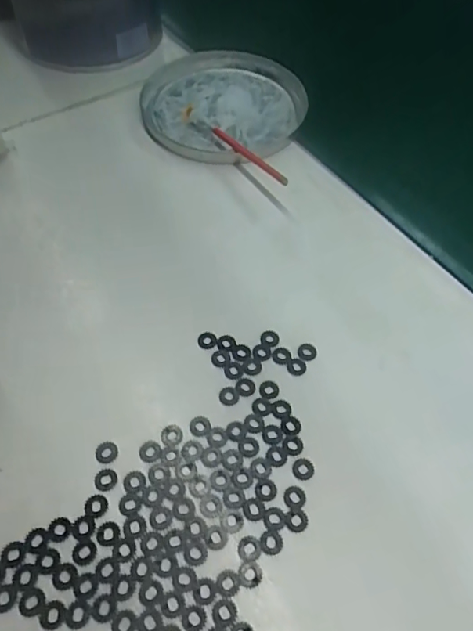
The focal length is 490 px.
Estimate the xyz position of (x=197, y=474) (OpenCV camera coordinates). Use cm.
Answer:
(-1.9, 7.7, 23.5)

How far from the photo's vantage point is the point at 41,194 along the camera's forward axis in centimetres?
32.6

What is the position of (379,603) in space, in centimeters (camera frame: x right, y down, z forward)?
(6.2, 12.5, 21.1)

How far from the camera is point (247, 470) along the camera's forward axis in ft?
0.780

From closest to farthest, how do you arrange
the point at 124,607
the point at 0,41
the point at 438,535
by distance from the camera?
the point at 124,607, the point at 438,535, the point at 0,41

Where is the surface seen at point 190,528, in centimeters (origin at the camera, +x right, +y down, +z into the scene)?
(-2.1, 9.7, 22.2)

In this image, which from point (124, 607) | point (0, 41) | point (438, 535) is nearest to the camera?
point (124, 607)

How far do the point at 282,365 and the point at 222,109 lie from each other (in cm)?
23.7

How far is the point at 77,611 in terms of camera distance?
0.203 m

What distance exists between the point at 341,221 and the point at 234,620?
9.87 inches

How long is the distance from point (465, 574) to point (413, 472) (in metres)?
0.047

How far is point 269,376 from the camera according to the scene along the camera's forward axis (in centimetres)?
26.6

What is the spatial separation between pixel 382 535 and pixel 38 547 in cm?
15.6

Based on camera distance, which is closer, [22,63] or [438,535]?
[438,535]

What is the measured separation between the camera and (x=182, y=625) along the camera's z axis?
0.201 m

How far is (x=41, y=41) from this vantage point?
0.449 metres

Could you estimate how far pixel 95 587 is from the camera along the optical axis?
0.681 ft

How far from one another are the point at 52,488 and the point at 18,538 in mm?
24

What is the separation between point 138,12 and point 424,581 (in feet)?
1.456

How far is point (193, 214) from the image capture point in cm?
33.5

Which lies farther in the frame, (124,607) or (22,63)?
(22,63)

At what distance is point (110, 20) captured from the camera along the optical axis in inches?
15.56

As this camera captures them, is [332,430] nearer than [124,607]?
No
